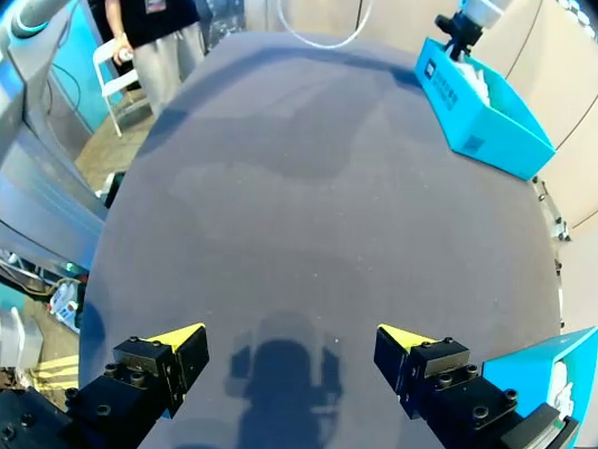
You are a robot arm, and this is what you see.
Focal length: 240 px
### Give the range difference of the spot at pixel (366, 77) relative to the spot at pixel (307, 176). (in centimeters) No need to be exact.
15 centimetres.

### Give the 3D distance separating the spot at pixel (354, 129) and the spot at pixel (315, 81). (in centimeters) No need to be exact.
19 centimetres.

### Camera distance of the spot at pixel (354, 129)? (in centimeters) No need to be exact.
41 centimetres.

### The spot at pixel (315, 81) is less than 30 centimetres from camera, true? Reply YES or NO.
NO.

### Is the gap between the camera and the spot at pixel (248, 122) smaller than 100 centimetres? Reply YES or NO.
YES.

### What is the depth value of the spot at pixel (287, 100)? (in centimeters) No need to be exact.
44 centimetres.

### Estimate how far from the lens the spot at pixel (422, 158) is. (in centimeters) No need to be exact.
39 centimetres.

